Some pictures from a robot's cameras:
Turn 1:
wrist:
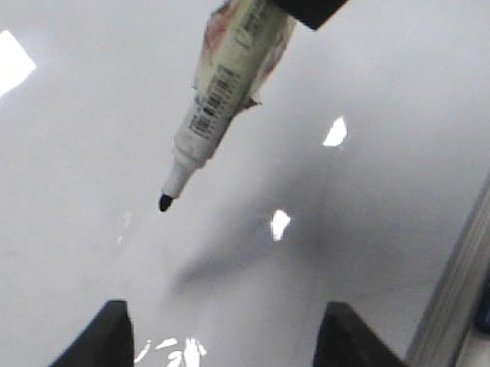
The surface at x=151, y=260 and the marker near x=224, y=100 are 8.2 cm apart.
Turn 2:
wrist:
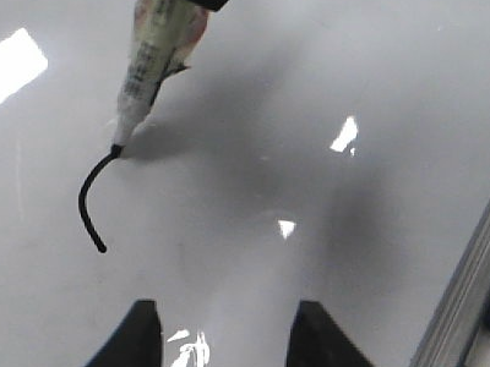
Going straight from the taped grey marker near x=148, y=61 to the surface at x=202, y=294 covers 9.3 cm.
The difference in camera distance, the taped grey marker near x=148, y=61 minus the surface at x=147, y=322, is 12.8 cm.
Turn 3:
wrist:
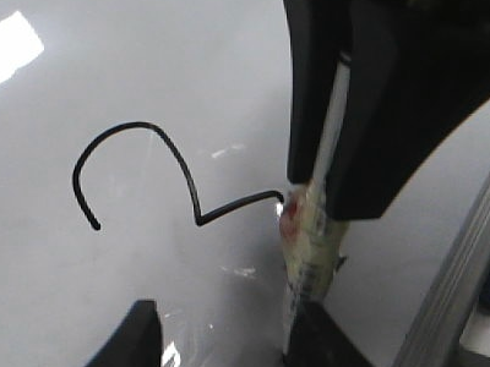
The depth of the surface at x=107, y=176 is 23.9 cm.
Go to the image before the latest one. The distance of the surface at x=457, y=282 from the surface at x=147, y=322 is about 22.5 cm.
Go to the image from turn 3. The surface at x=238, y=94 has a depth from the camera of 28.1 cm.
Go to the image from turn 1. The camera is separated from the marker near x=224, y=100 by 18.7 cm.
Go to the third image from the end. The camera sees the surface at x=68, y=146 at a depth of 24.5 cm.
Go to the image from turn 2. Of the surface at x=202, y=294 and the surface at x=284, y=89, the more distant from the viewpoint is the surface at x=284, y=89.
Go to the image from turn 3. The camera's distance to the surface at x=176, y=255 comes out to 23.7 cm.
